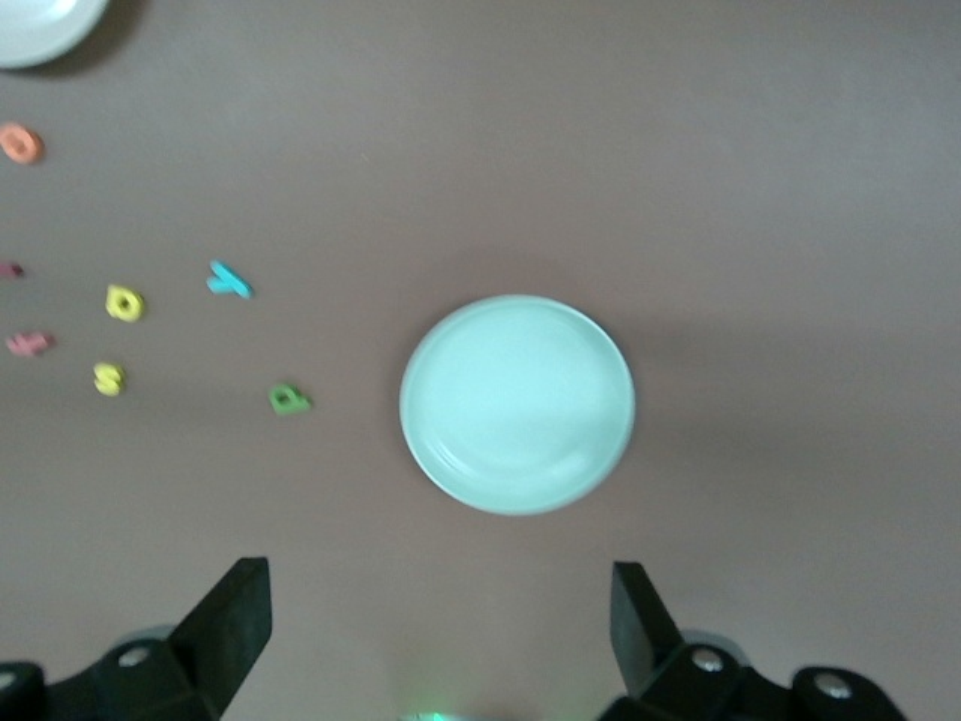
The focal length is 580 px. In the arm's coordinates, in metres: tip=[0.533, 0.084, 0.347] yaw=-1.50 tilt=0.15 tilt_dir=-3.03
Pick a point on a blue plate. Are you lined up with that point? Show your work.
Blue plate: at (518, 389)
Where the gripper would land: (464, 326)
Offset right in the image ≈ 0.047 m
Offset up in the image ≈ -0.060 m
Image right, in the arm's axes = (cos(yaw), sin(yaw)) = (cos(-1.50), sin(-1.50)) = (0.071, -0.997)
Image up, in the arm's axes = (-sin(yaw), cos(yaw)) = (0.997, 0.071)
Move = offset right · image right + offset up · image up = 0.047 · (0.071, -0.997) + (-0.060) · (0.997, 0.071) = (-0.056, -0.051) m
Goal = tip + move = (0.533, 0.084) + (-0.056, -0.051) = (0.477, 0.033) m
Distance to move = √((-0.056)² + (-0.051)²) = 0.076 m
Lined up (within 0.02 m)? 0.076 ≥ 0.02, so no
